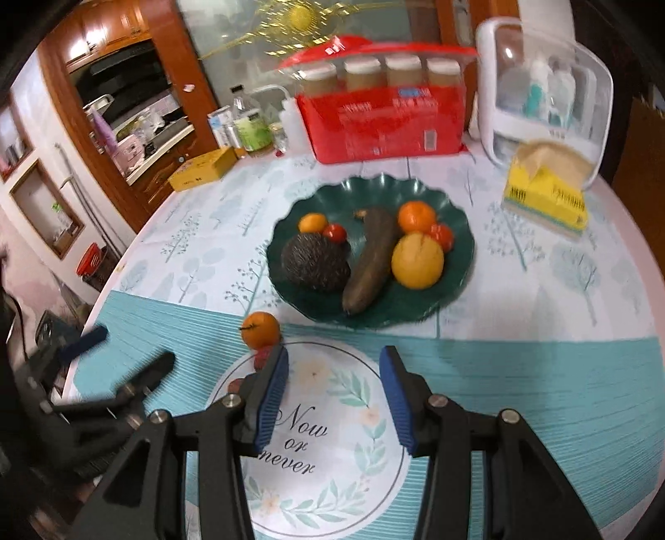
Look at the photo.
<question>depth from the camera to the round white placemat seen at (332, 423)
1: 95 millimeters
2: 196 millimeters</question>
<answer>2</answer>
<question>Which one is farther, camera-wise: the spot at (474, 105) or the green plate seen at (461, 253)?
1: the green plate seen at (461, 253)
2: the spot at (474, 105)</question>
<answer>2</answer>
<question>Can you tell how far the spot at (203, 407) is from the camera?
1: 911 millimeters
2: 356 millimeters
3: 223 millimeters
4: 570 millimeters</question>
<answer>3</answer>
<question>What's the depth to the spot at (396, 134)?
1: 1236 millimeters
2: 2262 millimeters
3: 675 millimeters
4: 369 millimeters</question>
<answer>4</answer>
